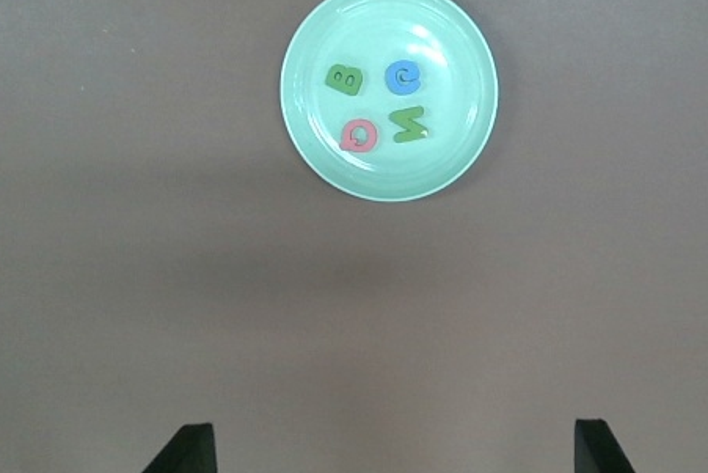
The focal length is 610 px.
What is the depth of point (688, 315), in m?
0.614
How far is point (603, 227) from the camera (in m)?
0.598
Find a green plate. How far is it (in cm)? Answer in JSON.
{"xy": [388, 69], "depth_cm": 56.8}
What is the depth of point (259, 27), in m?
0.567
